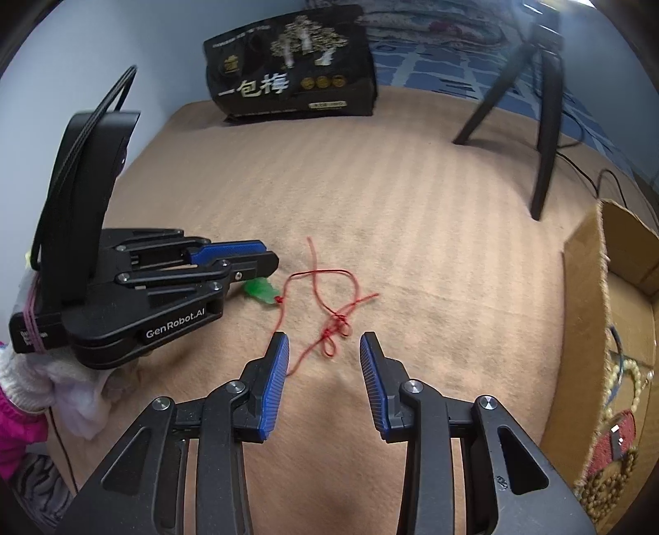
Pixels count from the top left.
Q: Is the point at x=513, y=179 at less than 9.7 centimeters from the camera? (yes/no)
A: no
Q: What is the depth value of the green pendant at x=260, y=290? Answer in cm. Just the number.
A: 17.7
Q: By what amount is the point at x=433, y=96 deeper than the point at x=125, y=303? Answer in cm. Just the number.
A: 19.2
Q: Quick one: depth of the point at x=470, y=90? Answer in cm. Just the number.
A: 31.6
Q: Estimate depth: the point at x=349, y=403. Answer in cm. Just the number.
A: 13.0
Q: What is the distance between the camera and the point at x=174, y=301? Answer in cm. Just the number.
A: 10.0
